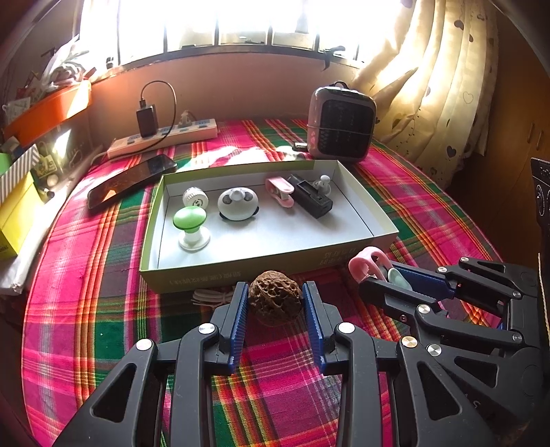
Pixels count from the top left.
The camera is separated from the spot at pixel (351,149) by 33 cm.
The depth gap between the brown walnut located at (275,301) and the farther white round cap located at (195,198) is 12 cm.
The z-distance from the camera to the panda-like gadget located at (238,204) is 23 cm.
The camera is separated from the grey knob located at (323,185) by 26 cm.
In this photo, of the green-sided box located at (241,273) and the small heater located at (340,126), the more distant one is the small heater.
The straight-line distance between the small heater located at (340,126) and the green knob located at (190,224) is 28 cm.
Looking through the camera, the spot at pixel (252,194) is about 24 cm away.
